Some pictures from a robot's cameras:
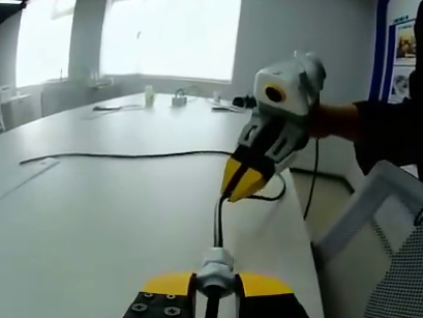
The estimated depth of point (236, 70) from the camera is 2.21 metres.
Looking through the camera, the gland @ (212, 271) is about 0.11 metres away.
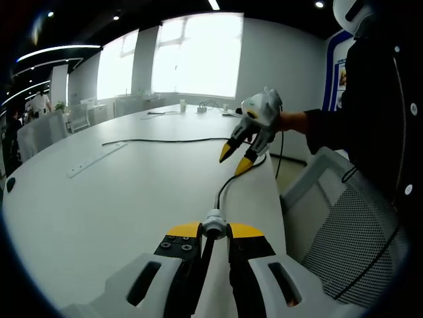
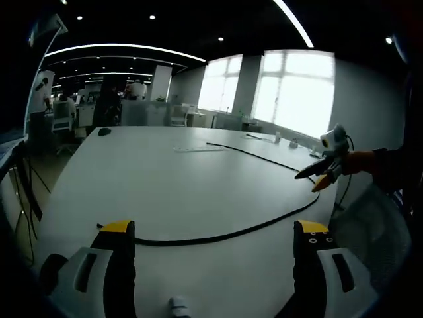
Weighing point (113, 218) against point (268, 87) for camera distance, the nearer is point (113, 218).
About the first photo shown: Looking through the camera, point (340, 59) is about 1.89 metres away.
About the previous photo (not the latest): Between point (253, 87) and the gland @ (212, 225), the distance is 2.37 metres.
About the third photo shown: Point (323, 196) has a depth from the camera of 0.40 metres.
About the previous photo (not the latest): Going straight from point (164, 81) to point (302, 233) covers 3.02 metres.
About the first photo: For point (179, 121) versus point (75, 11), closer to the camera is point (179, 121).
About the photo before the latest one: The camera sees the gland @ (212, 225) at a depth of 0.11 metres.
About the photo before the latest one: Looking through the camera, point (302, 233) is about 0.20 metres away.
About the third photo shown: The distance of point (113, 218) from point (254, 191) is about 0.36 metres.
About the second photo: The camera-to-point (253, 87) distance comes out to 2.02 metres.
